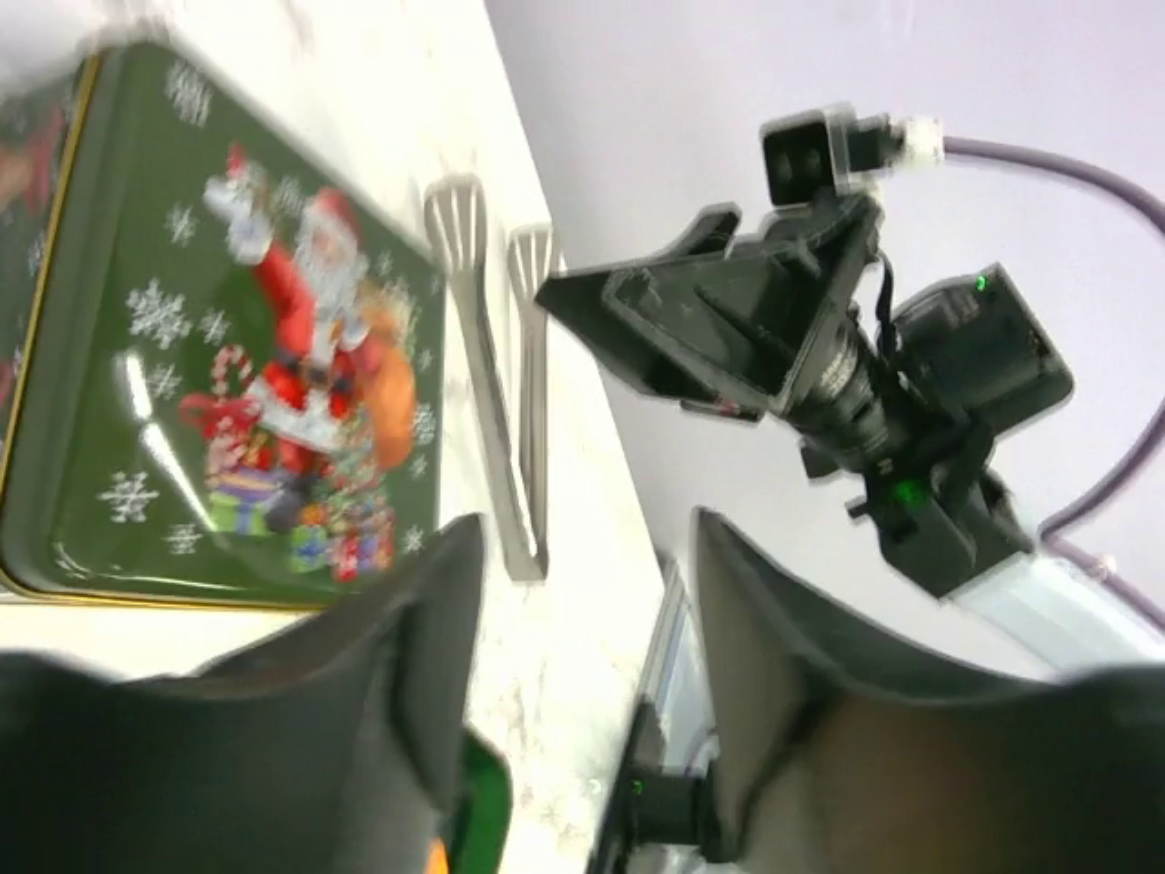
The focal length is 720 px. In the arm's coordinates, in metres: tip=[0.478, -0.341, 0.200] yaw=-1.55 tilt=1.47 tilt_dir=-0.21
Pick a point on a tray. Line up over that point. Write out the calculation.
Tray: pixel (224, 392)
Going straight down, the gripper lands at: (175, 588)
Error right in the image: about -0.004 m
Error up in the image: about 0.059 m
Image right, in the arm's axes = (cos(yaw), sin(yaw)) = (cos(-1.55), sin(-1.55)) = (0.021, -1.000)
Image up, in the arm's axes = (-sin(yaw), cos(yaw)) = (1.000, 0.021)
Move = error right * image right + error up * image up = -0.004 * (0.021, -1.000) + 0.059 * (1.000, 0.021) = (0.059, 0.005) m
New position = tip + move = (0.478, -0.341) + (0.059, 0.005) = (0.537, -0.336) m
Length of the move = sqrt(0.059^2 + 0.005^2) = 0.059 m
Lined up before the move (within 0.02 m)? 0.059 >= 0.02, so no
